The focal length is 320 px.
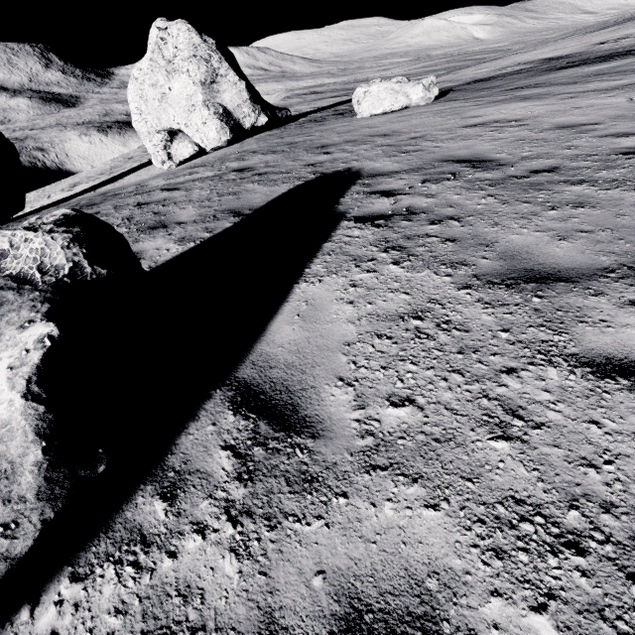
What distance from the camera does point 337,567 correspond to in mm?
1469

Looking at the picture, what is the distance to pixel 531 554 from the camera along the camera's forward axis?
1.38 m

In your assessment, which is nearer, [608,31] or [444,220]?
[444,220]

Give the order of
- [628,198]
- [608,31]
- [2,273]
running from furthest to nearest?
[608,31] → [628,198] → [2,273]

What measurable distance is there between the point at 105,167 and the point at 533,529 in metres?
47.7

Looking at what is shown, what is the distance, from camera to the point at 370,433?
1.94 m

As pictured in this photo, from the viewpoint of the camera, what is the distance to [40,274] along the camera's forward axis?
6.97 feet

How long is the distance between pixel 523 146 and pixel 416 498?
22.1 ft

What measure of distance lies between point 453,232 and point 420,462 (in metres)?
2.80

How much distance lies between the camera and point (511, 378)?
2.05 metres

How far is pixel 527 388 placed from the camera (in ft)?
6.48

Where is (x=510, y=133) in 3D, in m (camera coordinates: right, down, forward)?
(4.08, -3.89, 6.71)

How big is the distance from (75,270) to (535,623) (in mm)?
3117

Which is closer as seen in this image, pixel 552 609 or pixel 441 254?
pixel 552 609

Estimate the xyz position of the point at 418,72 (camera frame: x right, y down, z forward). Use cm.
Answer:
(2258, -5484, 7119)

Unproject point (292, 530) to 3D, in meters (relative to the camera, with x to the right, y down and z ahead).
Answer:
(-0.13, 1.08, 1.62)

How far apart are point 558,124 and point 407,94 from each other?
7.69m

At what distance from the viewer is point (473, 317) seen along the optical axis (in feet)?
8.28

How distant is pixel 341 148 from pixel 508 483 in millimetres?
8807

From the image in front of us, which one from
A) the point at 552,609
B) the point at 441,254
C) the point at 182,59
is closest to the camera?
the point at 552,609

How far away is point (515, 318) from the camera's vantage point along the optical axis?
243 cm

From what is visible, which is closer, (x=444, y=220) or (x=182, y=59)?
(x=444, y=220)

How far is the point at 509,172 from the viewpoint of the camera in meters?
4.95
